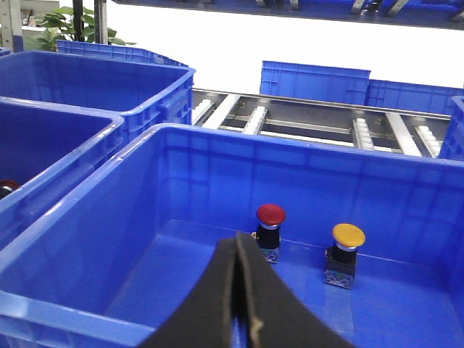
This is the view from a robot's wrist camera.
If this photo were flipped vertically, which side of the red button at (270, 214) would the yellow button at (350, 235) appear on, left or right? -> right
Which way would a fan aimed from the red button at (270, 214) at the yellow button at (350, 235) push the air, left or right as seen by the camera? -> right
